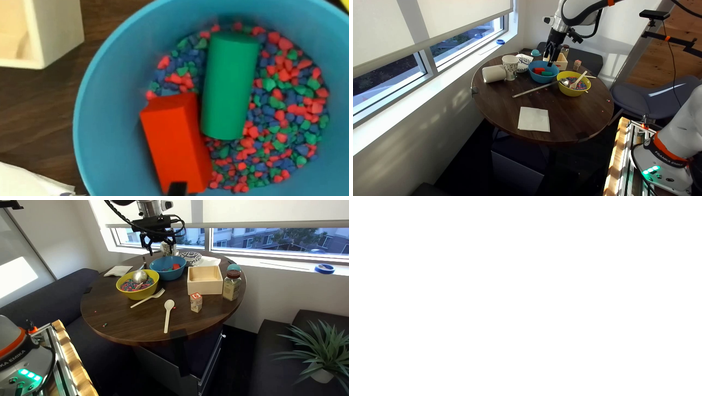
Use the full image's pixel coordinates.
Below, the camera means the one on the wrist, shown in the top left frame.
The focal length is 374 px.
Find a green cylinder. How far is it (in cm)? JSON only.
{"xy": [229, 88], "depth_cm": 21.8}
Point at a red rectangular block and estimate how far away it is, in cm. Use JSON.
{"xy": [176, 143], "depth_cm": 22.9}
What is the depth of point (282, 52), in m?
0.232
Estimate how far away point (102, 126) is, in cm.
21.5
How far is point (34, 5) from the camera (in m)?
0.172
